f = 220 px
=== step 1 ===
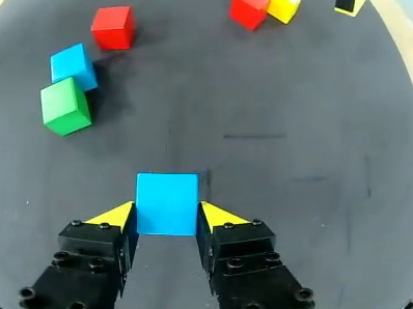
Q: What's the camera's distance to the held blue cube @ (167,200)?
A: 102 mm
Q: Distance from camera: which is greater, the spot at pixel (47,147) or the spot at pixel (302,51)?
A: the spot at pixel (302,51)
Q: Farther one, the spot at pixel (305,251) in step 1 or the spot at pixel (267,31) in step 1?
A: the spot at pixel (267,31) in step 1
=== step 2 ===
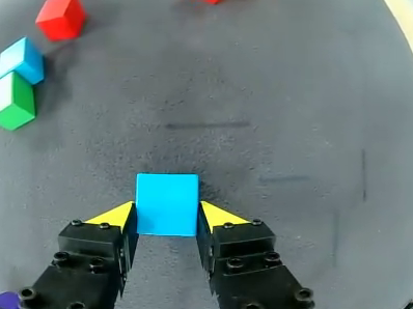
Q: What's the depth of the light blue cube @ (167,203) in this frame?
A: 97 mm
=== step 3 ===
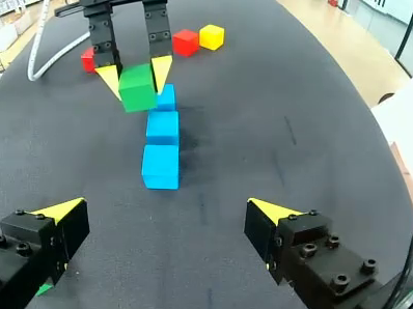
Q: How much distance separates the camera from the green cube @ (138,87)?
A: 171 mm
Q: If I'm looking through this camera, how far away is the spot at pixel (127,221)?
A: 179 mm
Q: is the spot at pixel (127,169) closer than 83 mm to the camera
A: no
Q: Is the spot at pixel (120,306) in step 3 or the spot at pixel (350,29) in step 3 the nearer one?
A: the spot at pixel (120,306) in step 3
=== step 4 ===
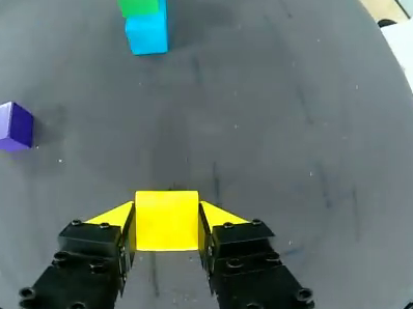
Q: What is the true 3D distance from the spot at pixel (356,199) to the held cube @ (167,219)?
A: 151 mm
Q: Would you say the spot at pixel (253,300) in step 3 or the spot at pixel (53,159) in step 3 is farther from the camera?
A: the spot at pixel (53,159) in step 3
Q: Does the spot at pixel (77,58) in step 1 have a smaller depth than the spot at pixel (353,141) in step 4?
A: yes
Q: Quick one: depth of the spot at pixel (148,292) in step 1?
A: 134 mm
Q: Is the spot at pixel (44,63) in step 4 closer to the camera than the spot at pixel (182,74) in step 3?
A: yes
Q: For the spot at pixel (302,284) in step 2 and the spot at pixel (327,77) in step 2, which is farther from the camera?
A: the spot at pixel (327,77) in step 2
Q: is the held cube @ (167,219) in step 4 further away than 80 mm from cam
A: yes
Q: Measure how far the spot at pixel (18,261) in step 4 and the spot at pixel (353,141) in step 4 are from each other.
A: 296 mm
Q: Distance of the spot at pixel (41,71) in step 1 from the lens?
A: 159 mm
